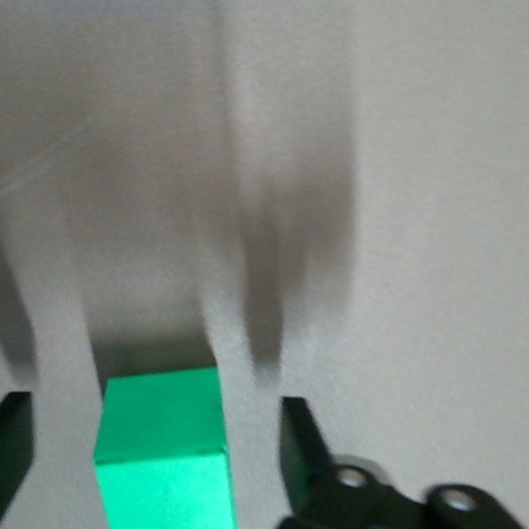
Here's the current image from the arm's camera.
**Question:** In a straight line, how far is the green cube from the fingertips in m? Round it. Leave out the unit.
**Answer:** 0.04

